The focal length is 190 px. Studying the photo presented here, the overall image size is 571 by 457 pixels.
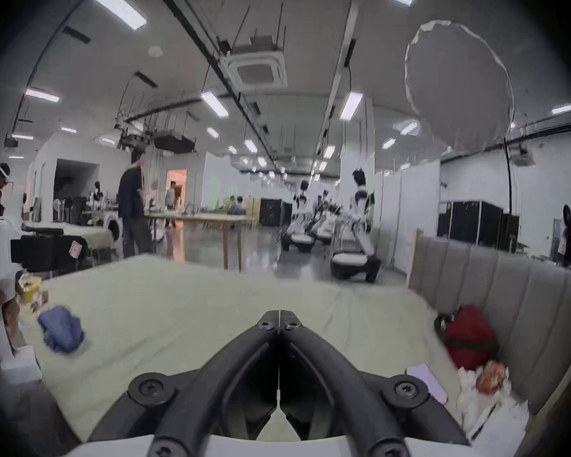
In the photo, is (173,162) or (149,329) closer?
(149,329)

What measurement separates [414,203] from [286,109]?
6.364 meters

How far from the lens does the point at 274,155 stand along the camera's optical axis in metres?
9.389

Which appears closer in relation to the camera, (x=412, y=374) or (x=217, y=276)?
(x=412, y=374)

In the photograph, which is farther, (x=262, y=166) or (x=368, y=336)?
(x=262, y=166)

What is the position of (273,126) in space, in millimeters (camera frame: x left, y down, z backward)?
(529, -4845, -8029)

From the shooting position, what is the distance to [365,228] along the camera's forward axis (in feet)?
8.152

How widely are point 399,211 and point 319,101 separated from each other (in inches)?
209.02

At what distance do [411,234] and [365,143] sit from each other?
4.157 metres

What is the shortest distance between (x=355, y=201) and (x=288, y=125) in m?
7.018

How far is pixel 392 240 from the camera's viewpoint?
3128 millimetres

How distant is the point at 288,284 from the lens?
1.043 m

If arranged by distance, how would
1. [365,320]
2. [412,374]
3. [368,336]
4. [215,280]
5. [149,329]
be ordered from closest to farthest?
[412,374] → [149,329] → [368,336] → [365,320] → [215,280]

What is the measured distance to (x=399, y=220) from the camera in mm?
2934

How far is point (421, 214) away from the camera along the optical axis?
232.2cm

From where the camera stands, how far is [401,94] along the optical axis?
4342mm

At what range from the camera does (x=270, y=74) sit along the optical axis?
8.385 ft

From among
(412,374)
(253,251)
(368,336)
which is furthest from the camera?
(253,251)

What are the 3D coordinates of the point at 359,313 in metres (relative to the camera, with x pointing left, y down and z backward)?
(-0.325, 0.369, -0.720)

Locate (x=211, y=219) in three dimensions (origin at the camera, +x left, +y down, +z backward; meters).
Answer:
(0.798, -0.099, -1.899)

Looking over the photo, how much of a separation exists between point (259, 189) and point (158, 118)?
227.16 inches

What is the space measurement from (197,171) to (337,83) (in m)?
5.833

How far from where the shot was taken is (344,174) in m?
5.733
